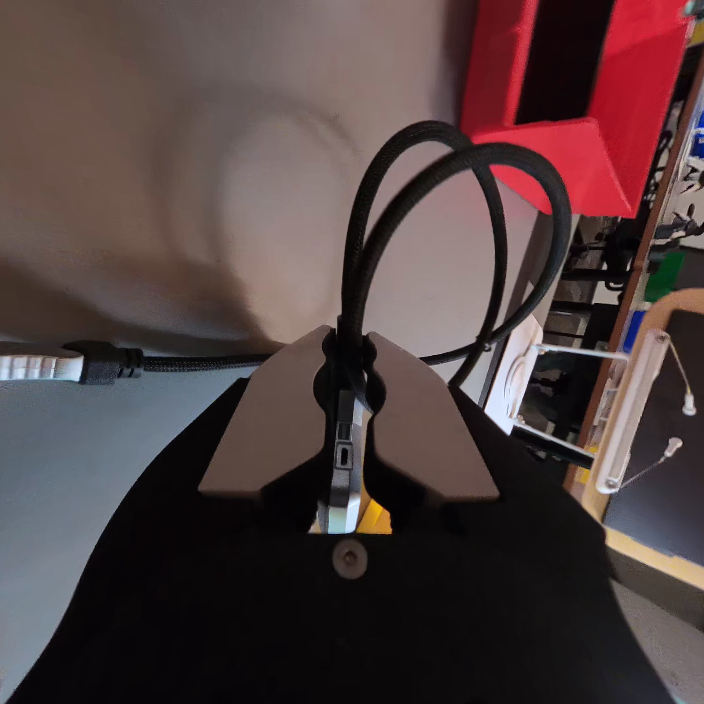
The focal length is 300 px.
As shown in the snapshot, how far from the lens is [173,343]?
152 millimetres

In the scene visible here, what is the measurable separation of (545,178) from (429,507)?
0.129 meters

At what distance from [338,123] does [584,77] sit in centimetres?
22.1

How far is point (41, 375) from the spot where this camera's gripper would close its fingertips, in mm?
123

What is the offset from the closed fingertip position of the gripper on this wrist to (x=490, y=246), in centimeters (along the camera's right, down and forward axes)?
(16.8, -11.9, 21.3)

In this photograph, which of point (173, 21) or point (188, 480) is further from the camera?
point (173, 21)

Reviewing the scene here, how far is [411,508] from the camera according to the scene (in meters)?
0.069

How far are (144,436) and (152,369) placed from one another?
0.039m

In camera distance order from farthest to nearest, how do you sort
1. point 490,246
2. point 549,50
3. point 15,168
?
1. point 490,246
2. point 549,50
3. point 15,168

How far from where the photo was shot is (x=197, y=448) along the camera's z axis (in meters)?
0.072

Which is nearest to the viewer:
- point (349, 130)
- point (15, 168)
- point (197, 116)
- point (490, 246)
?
point (15, 168)

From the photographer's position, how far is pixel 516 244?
403mm

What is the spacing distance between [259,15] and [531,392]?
240.7 cm

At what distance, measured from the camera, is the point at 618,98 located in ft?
1.232

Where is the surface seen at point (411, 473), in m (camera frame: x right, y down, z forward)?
(0.014, 0.028, 0.067)

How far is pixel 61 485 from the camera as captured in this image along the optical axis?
0.441 ft

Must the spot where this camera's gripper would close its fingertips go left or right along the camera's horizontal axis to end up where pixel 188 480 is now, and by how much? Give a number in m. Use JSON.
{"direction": "left", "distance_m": 0.035}

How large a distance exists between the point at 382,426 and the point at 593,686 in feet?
0.173

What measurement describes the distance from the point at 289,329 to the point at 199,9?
0.152 metres

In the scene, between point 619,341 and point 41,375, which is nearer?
point 41,375

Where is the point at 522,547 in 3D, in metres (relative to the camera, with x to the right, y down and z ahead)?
(0.032, 0.037, 0.055)

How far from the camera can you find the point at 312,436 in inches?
3.00

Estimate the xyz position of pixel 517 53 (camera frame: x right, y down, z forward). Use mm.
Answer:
(116, -210, 208)

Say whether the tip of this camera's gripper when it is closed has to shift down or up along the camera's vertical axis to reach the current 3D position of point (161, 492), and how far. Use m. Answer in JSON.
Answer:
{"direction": "down", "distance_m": 0.038}

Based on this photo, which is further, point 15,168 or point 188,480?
point 15,168

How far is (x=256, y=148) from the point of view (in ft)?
0.514

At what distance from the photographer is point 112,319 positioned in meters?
0.133
